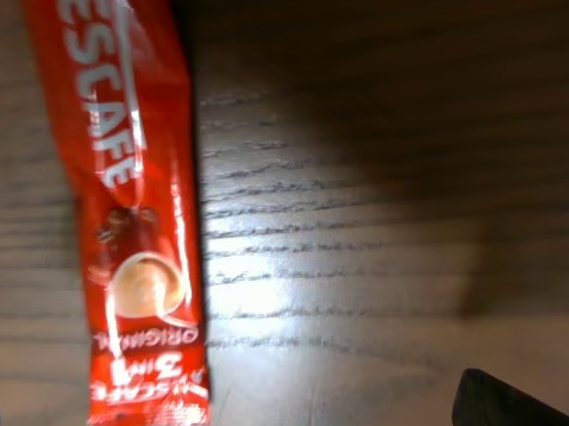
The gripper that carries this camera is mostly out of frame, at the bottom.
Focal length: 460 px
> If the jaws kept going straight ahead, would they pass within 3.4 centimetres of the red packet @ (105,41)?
No.
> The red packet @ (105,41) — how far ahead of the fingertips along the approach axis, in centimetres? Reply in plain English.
Measured along the approach axis, the fingertips are short of the red packet @ (105,41) by 1 centimetre.
